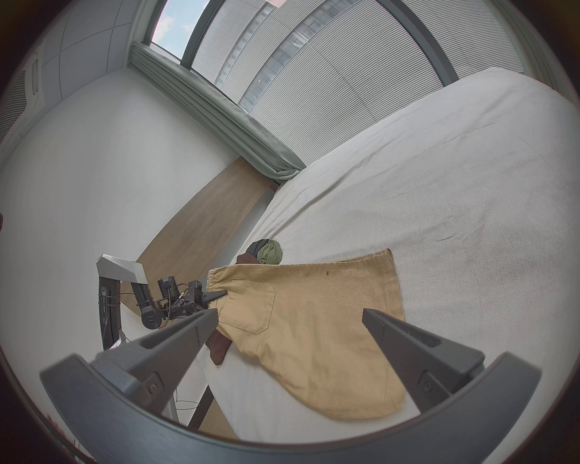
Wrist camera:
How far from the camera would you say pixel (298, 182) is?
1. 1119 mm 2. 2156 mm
1
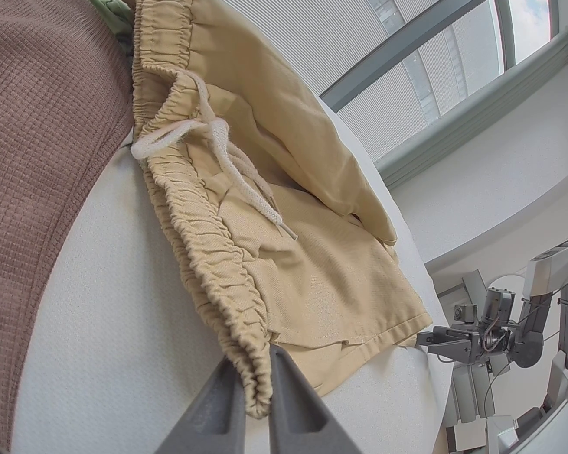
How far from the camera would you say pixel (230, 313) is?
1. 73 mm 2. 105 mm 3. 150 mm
1
